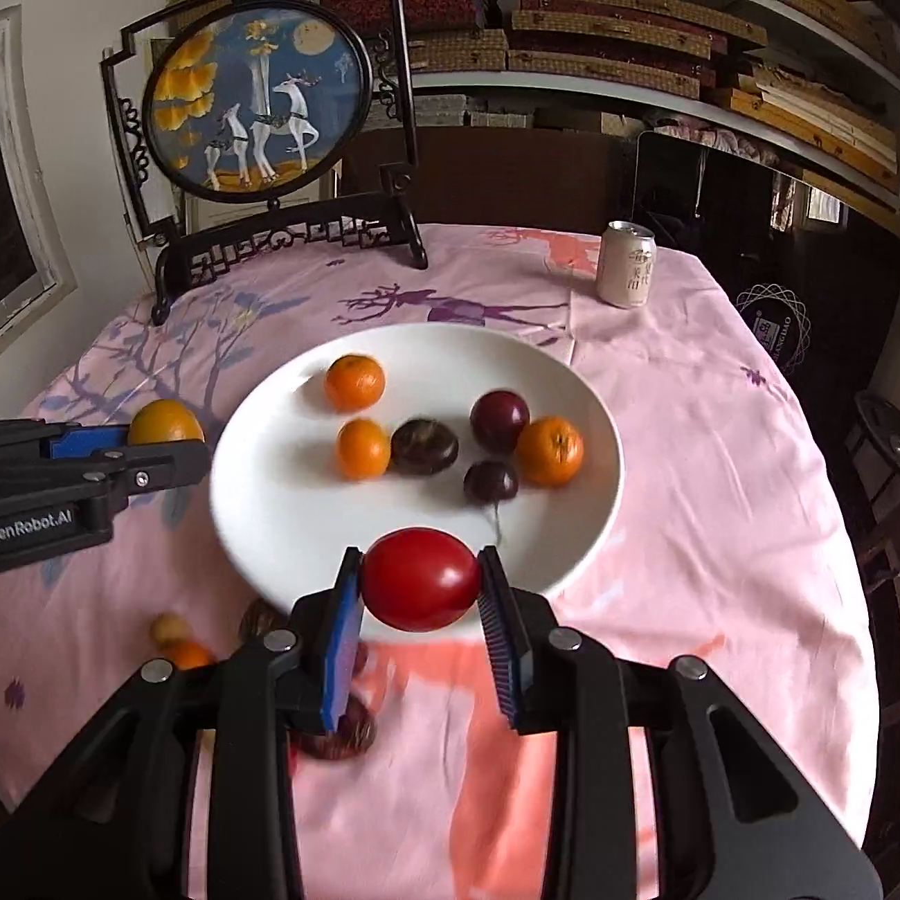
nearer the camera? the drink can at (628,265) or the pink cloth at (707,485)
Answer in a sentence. In this photo, of the drink can at (628,265) and the pink cloth at (707,485), the one closer to the camera is the pink cloth.
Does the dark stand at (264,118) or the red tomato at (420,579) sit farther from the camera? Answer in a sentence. Measured from the camera, the farther of the dark stand at (264,118) and the red tomato at (420,579) is the dark stand.
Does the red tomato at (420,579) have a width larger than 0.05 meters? No
